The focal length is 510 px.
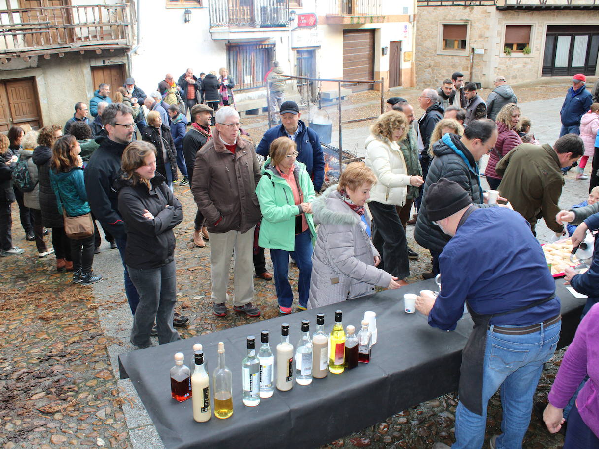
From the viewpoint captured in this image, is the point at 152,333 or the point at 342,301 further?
the point at 152,333

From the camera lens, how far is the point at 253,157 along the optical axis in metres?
5.20

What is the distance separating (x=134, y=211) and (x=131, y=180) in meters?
0.25

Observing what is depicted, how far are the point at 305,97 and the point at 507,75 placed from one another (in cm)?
1139

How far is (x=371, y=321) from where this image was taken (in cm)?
323

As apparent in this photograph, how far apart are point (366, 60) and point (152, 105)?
16.9m

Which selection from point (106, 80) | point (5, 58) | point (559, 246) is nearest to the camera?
point (559, 246)

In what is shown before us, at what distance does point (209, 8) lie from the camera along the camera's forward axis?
19079 mm

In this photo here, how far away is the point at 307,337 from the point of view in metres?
2.79

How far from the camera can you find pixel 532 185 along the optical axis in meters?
5.08

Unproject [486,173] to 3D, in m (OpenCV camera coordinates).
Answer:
(2.47, -0.67, 6.77)

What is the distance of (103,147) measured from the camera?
449 centimetres

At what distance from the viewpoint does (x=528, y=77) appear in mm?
26093

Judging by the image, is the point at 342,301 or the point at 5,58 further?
the point at 5,58

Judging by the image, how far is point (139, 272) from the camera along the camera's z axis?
418 cm

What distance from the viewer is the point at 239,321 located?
5.27 metres

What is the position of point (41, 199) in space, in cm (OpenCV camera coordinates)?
(-309, -30, 609)

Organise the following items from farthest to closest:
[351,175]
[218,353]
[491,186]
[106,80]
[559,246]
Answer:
[106,80], [491,186], [559,246], [351,175], [218,353]

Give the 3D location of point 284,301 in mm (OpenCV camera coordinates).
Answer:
(-153, 797, 5303)

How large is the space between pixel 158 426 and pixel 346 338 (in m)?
1.10

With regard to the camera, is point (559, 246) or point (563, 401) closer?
point (563, 401)

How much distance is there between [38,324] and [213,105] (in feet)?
40.7

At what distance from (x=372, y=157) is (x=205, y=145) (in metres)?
1.78
